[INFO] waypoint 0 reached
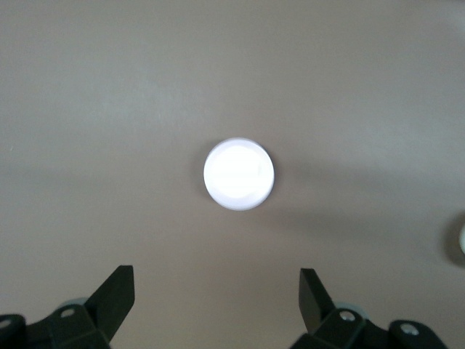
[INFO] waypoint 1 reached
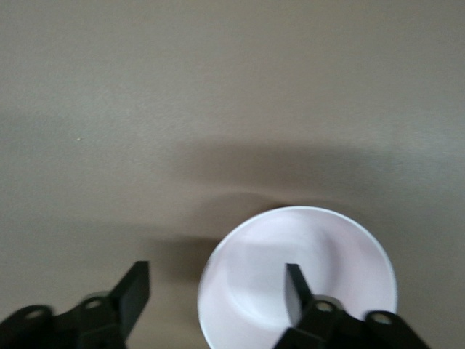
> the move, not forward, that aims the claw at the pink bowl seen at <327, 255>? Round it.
In the plane normal to the approach direction, the tool must move to align with the pink bowl seen at <327, 255> by 3 inches to the right and 0 inches up.
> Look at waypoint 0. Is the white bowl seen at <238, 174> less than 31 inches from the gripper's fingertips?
yes
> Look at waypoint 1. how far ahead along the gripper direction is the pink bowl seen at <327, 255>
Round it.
The fingertips would draw even with the pink bowl seen at <327, 255> after a forward move of 2 inches.
